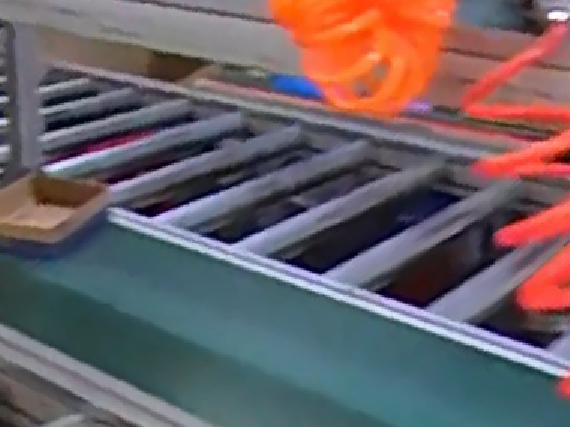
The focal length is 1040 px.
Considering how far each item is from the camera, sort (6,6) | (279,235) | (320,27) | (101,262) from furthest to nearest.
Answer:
(279,235)
(101,262)
(6,6)
(320,27)

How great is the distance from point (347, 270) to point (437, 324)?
8.64 inches

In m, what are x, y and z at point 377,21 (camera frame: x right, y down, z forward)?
(0.059, -0.123, 0.662)

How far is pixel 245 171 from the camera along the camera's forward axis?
1770mm

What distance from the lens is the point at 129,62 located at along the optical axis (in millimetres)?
2414

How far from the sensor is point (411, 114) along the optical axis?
6.267 ft

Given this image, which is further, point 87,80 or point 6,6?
point 87,80

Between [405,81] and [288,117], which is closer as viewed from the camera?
[405,81]

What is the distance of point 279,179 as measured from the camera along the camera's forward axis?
176.7cm

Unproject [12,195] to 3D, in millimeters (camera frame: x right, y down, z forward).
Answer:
(-371, -24, 1402)

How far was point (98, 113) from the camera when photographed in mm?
2116

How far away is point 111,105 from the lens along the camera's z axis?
2.176m

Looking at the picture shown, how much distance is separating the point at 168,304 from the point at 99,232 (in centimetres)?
22.0

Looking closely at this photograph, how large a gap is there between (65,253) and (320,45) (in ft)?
2.609

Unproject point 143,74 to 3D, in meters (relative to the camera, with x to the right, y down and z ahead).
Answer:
(-0.334, -0.328, 2.423)

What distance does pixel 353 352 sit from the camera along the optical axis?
1211 millimetres

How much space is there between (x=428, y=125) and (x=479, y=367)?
2.550 ft

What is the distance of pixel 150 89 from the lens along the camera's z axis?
2.296 metres

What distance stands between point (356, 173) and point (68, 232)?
0.615 meters

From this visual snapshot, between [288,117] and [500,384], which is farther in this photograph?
[288,117]

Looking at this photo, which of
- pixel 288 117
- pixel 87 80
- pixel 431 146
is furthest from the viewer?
pixel 87 80

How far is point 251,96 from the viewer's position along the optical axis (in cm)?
207.5

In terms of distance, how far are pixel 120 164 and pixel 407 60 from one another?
46.18 inches
